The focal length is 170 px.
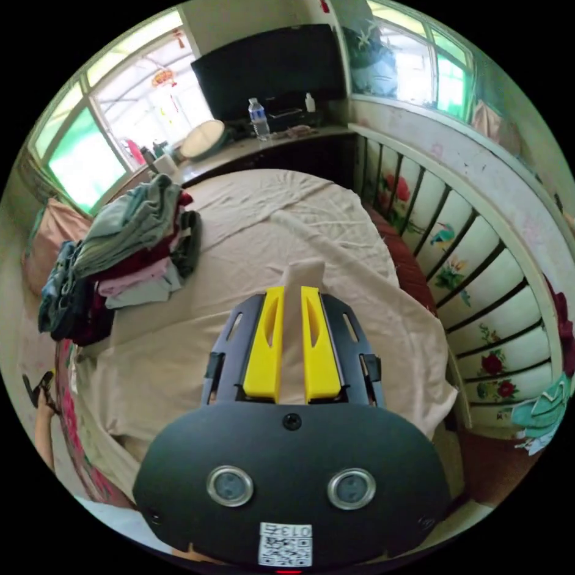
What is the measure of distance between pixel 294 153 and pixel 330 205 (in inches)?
21.28

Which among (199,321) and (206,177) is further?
(206,177)

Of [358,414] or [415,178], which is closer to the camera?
[358,414]

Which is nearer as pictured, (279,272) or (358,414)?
(358,414)

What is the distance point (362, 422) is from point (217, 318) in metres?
0.31

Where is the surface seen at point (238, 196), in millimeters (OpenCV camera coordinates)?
(-161, -298, 500)

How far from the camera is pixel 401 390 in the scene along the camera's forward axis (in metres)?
0.19

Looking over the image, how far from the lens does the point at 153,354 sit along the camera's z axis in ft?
0.96

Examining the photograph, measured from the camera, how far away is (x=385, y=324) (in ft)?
0.80

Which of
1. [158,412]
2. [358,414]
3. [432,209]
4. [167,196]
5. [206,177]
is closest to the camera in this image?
[358,414]

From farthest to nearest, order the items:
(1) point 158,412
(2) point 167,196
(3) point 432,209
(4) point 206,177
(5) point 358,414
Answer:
(4) point 206,177 > (3) point 432,209 > (2) point 167,196 > (1) point 158,412 > (5) point 358,414

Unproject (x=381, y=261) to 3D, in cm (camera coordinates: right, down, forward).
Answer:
(18.1, -5.1, 29.6)

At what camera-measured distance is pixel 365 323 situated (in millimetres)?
252

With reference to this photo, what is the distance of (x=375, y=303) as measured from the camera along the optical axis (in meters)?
0.26

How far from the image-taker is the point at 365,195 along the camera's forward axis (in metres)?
0.89

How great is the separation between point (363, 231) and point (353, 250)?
0.06 meters

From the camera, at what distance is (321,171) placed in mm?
824

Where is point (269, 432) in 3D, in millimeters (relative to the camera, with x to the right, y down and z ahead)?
(-6, 44, 40)

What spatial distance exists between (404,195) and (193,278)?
0.86 m

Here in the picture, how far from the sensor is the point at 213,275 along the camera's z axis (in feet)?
1.19

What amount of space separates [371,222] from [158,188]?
51.1 cm

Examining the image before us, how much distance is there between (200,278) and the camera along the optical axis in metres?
0.37

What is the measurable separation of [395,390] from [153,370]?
17.90 inches
